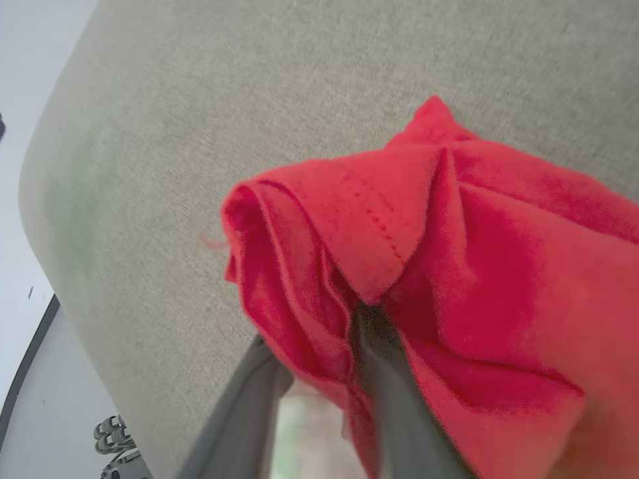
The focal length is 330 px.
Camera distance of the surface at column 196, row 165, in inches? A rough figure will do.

9 inches

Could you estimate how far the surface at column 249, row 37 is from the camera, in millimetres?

225 millimetres

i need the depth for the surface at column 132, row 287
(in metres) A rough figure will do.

0.23 metres

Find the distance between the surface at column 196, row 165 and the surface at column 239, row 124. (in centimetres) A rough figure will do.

4 centimetres

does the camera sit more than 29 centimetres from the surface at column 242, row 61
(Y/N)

N

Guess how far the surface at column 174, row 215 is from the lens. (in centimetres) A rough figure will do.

22 centimetres

